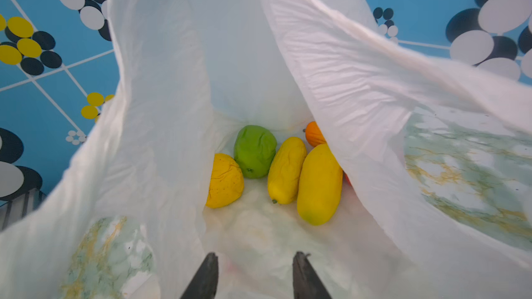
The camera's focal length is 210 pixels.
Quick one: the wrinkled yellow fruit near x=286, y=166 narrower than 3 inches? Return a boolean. True
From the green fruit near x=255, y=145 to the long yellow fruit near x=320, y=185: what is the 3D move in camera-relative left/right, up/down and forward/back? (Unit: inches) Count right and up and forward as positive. [3.2, -1.9, -1.8]
